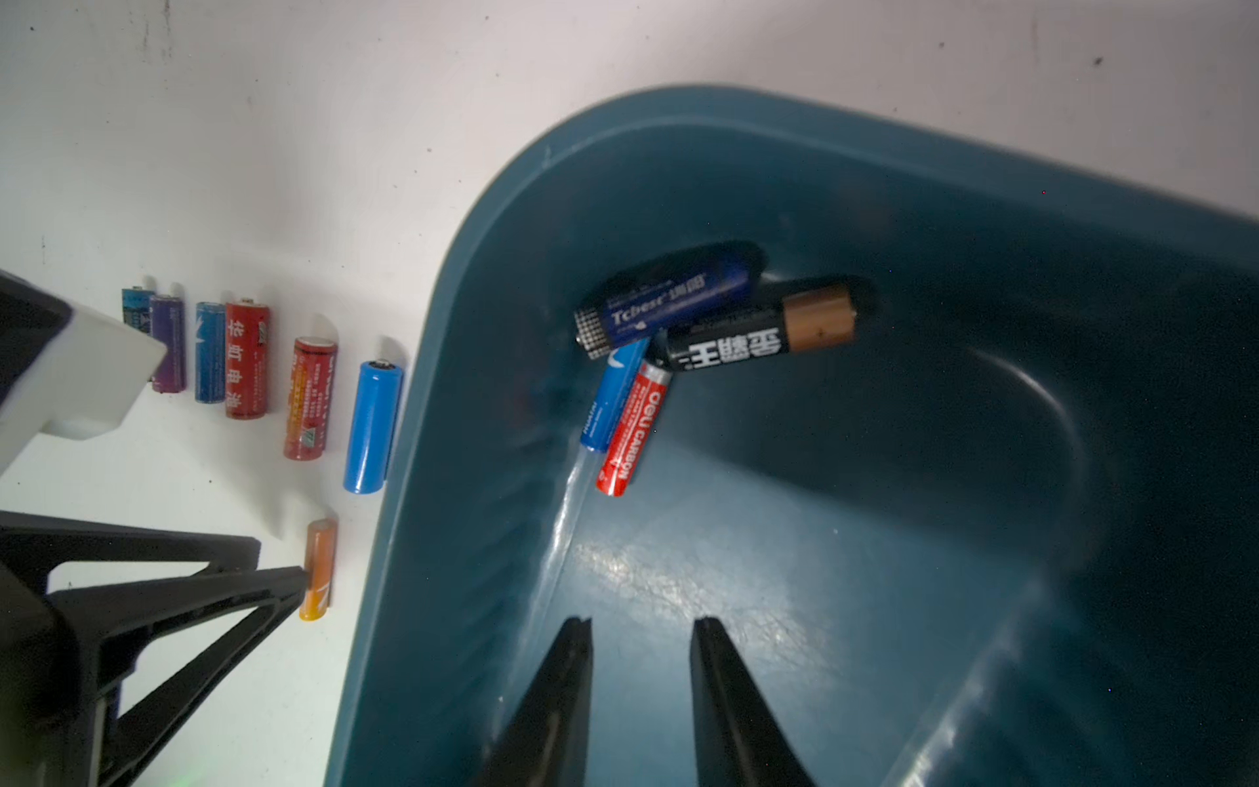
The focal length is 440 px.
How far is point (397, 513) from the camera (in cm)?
10.0
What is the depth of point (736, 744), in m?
0.063
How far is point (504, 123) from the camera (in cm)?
14.5
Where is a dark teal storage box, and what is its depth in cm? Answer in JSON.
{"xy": [955, 509], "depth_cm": 11.8}
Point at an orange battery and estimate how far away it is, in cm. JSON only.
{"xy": [320, 534], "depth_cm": 19.0}
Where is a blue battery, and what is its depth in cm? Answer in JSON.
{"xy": [378, 372], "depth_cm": 16.6}
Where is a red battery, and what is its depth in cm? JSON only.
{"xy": [312, 351], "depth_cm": 17.3}
